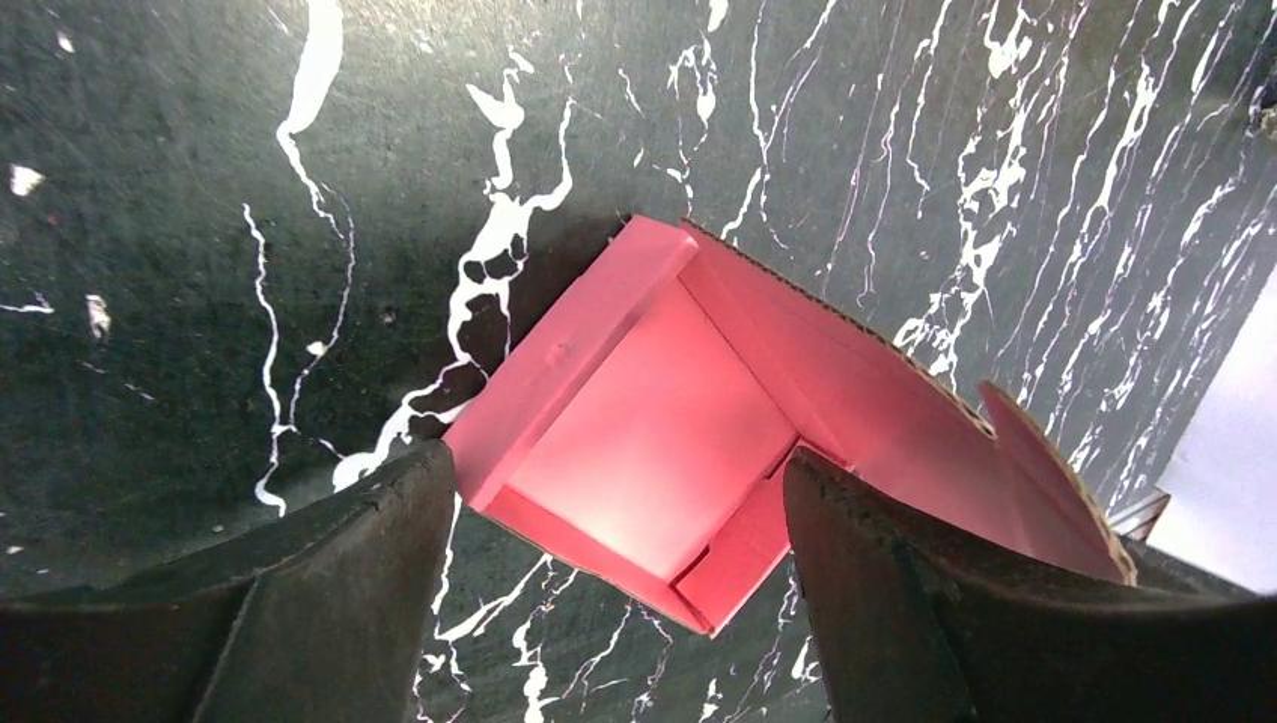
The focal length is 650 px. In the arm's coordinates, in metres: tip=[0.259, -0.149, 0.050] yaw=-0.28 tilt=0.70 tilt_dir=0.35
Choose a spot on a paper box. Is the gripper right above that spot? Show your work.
Paper box: at (684, 369)
Where the gripper would land: (543, 382)
Offset right in the image ≈ 0.044 m
Offset up in the image ≈ -0.007 m
Image right, in the arm's axes = (cos(yaw), sin(yaw)) = (cos(-0.28), sin(-0.28)) = (0.961, -0.276)
Image up, in the arm's axes = (-sin(yaw), cos(yaw)) = (0.276, 0.961)
Move = offset right · image right + offset up · image up = 0.044 · (0.961, -0.276) + (-0.007) · (0.276, 0.961) = (0.040, -0.019) m
Goal = tip + move = (0.259, -0.149) + (0.040, -0.019) = (0.299, -0.168) m
Distance to move = √(0.040² + (-0.019)²) = 0.044 m
Lined up (within 0.02 m)? 0.044 ≥ 0.02, so no
